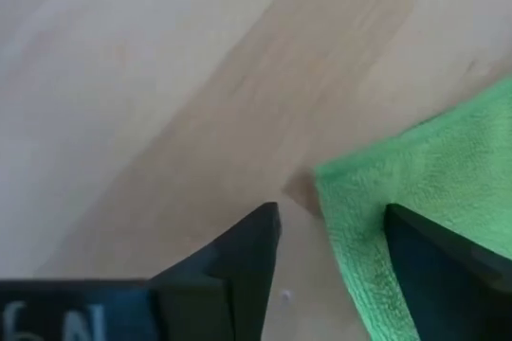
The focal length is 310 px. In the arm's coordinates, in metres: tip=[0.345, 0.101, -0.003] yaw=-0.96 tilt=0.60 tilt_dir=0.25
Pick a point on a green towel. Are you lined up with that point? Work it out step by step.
Green towel: pixel (491, 169)
Spot straight below the gripper: (323, 221)
Offset right in the picture ≈ 0.072 m
Offset up in the picture ≈ 0.021 m
Picture right, in the arm's axes = (cos(yaw), sin(yaw)) = (cos(-0.96), sin(-0.96)) = (0.574, -0.819)
Picture up, in the arm's axes = (-sin(yaw), cos(yaw)) = (0.819, 0.574)
Move = offset right * picture right + offset up * picture up = 0.072 * (0.574, -0.819) + 0.021 * (0.819, 0.574) = (0.059, -0.047) m
Goal = tip + move = (0.345, 0.101) + (0.059, -0.047) = (0.404, 0.054) m
Length of the move = sqrt(0.059^2 + (-0.047)^2) = 0.075 m
Lined up (within 0.02 m)? 0.075 >= 0.02, so no
